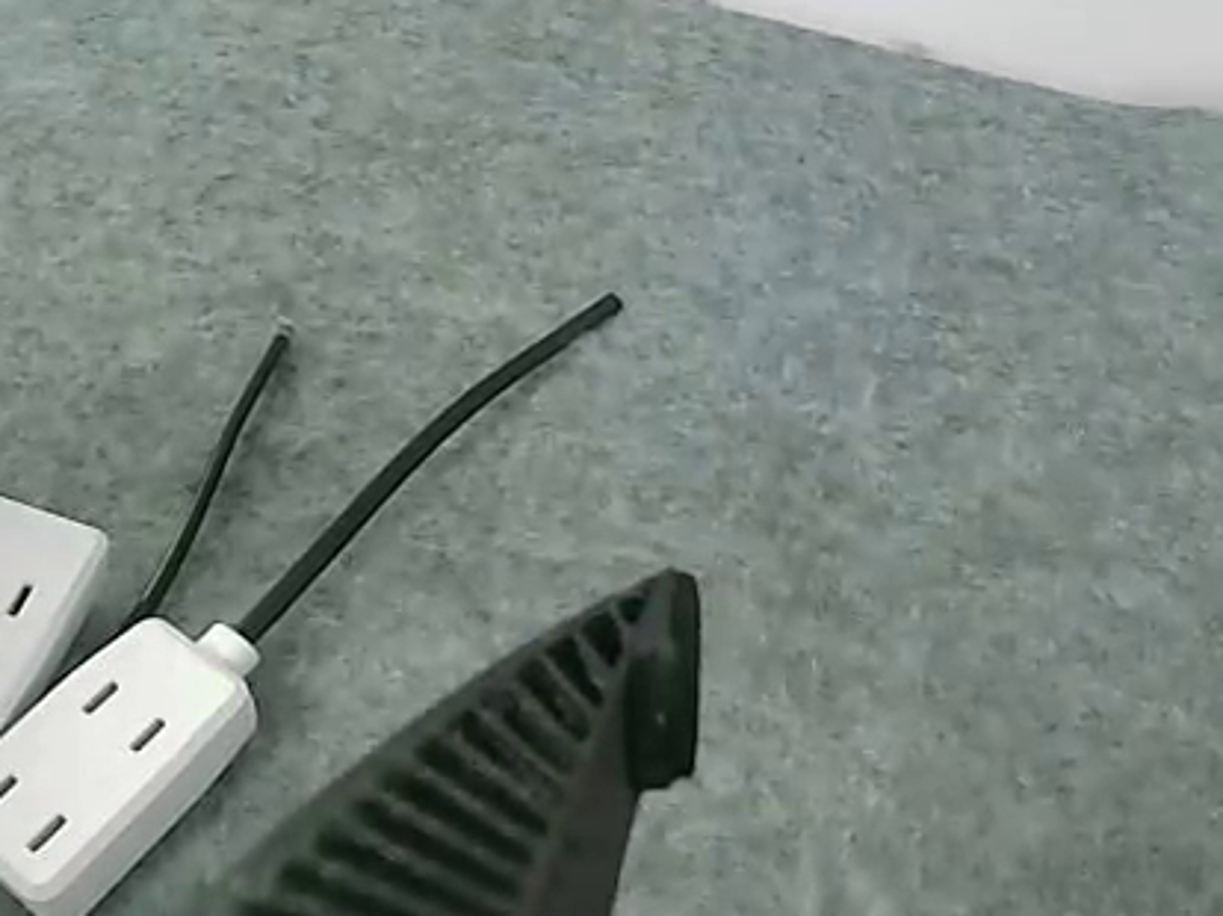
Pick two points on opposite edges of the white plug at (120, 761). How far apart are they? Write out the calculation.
Physical size ~ 3.3 cm
Edge pixels: (51, 692), (178, 820)
Size in the image = sqrt((178 - 51)**2 + (820 - 692)**2) = 180 px
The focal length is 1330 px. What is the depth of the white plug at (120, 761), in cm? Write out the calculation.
Distance from the camera = focal length * physical size / size in the image = 1330 * 3.3 / 180 = 24.4 cm
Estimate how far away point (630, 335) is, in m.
0.358
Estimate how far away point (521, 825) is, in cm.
9.4
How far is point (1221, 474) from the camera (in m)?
0.355
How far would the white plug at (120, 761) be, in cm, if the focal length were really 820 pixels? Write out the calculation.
Distance from the camera = focal length * physical size / size in the image = 820 * 3.3 / 180 = 15.0 cm
